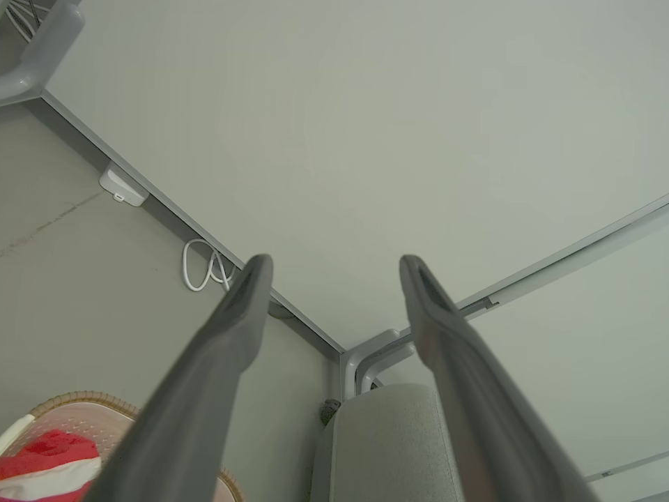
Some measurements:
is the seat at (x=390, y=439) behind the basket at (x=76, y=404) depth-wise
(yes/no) Yes
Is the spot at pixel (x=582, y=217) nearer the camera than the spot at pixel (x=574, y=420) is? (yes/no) Yes
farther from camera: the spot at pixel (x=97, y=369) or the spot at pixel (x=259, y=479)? The spot at pixel (x=259, y=479), by depth.
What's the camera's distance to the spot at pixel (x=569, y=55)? Its depth is about 0.550m.
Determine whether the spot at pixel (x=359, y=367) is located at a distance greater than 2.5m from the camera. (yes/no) No
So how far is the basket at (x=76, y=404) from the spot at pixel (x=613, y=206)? approx 0.975m
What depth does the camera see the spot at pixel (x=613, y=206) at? That's 0.698m.
